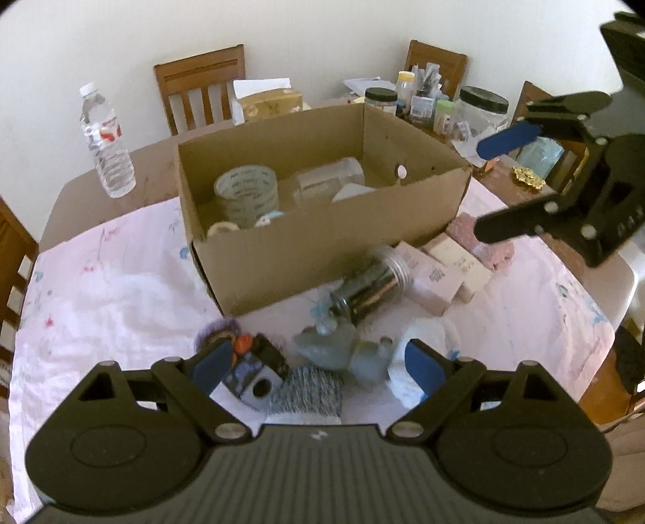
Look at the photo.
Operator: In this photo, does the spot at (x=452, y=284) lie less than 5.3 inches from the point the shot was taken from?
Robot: No
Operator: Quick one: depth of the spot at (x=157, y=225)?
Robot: 14.8 inches
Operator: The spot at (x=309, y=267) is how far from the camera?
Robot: 10.9 inches
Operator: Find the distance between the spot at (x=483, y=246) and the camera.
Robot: 12.1 inches
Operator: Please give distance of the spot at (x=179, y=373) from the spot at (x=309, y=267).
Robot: 7.7 inches
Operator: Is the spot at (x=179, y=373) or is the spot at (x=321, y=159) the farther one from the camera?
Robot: The spot at (x=321, y=159)
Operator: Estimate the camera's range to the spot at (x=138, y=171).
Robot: 19.8 inches
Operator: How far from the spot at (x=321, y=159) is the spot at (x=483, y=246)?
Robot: 10.7 inches
